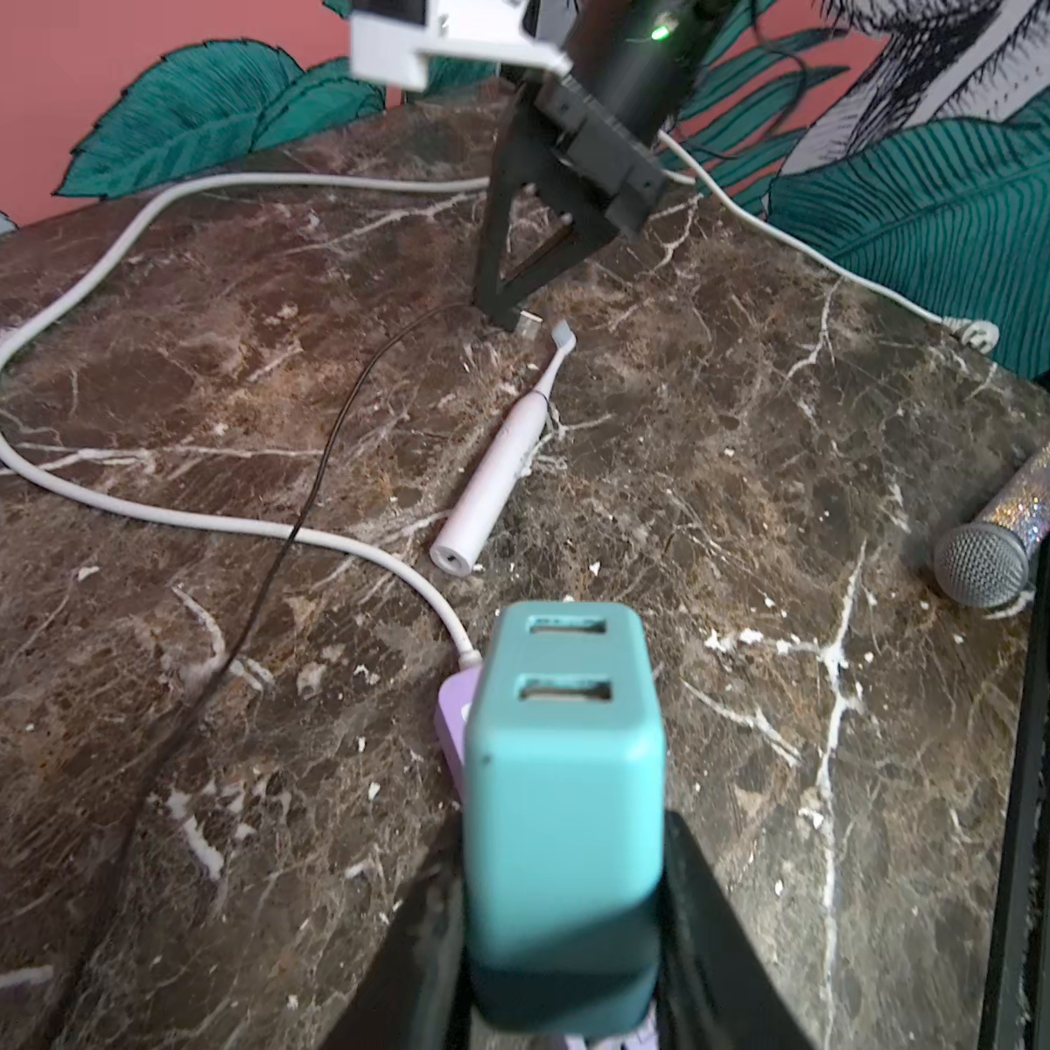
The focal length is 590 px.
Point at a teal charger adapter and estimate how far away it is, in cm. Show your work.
Location: (562, 763)
Edge pixels: (464, 817), (664, 821)
Apparent size = √((664 - 464)² + (821 - 817)²) = 200 px
Physical size ≈ 2.5 cm
Distance = focal length · physical size / apparent size = 590 · 2.5 / 200 = 7.4 cm
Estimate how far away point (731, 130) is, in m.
0.68
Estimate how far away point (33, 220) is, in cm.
44.9
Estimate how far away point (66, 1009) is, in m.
0.21
